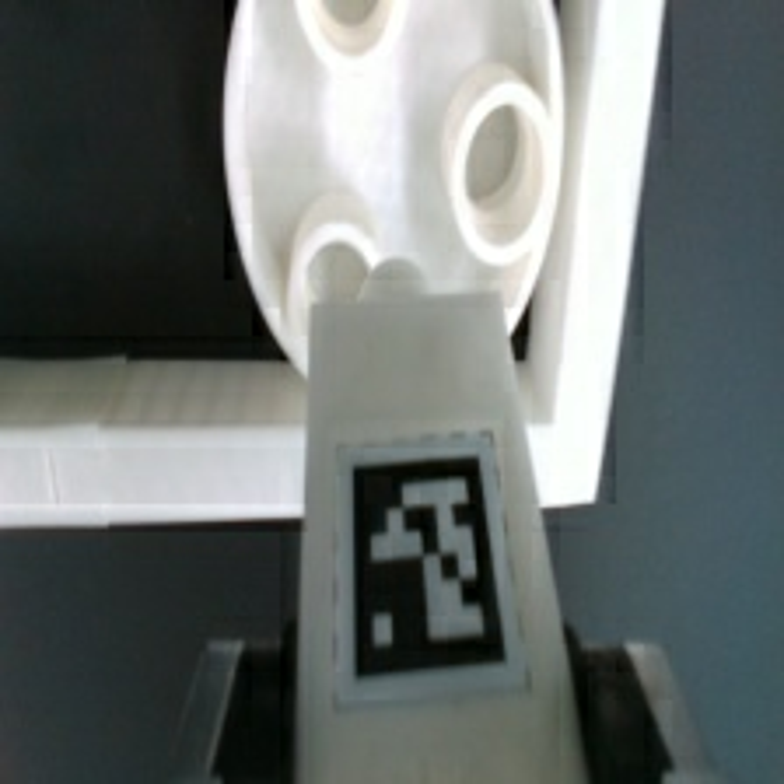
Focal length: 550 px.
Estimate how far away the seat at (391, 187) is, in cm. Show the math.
True span: about 10.2 cm
Edges: (229, 187), (558, 187)
Apparent span = 558 - 229 = 329 px
Depth = focal length * true span / apparent span = 550 * 10.2 / 329 = 17.1 cm
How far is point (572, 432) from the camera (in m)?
0.20
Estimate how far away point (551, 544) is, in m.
0.24
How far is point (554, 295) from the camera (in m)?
0.19
